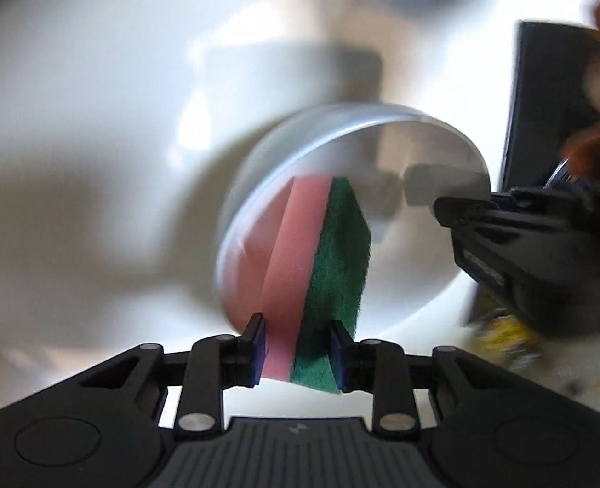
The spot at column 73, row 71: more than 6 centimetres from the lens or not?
yes
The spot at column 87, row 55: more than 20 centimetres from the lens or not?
no
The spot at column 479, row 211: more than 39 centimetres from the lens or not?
no
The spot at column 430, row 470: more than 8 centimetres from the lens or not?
no
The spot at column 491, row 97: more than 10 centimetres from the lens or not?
yes
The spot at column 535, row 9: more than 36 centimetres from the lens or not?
no
